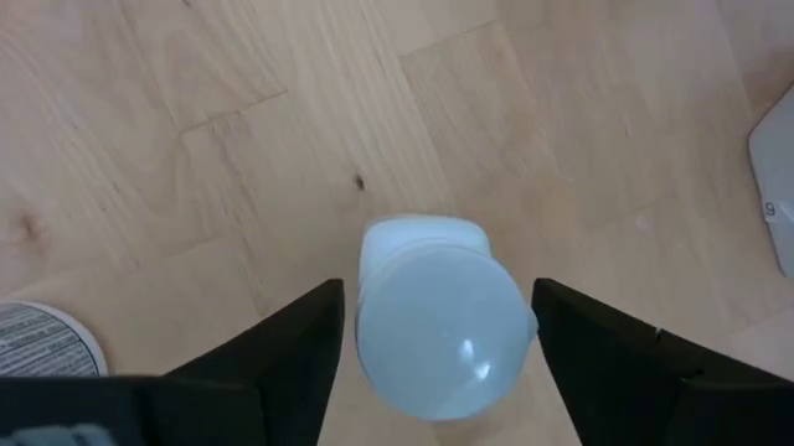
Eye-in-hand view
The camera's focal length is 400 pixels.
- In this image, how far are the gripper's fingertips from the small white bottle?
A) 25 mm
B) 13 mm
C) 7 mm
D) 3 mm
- A
